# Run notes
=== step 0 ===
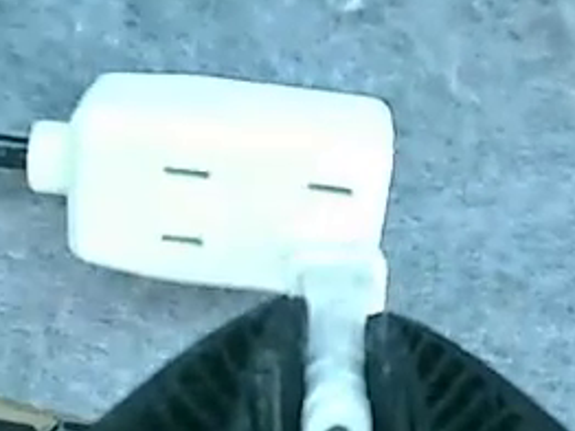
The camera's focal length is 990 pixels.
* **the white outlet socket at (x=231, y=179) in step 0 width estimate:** 3.3 cm
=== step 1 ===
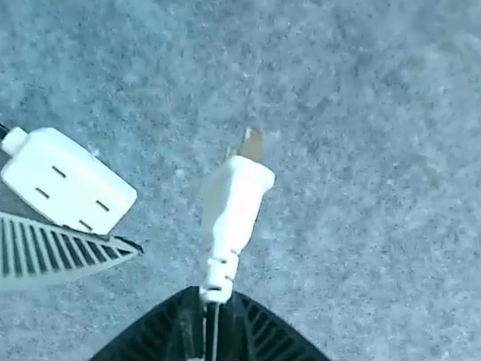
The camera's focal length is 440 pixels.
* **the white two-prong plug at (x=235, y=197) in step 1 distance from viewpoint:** 12.3 cm
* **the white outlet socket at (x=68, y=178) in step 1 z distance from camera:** 18.6 cm
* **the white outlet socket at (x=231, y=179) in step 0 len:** 5.8 cm
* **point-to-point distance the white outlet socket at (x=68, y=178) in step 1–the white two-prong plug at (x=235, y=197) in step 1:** 9.6 cm
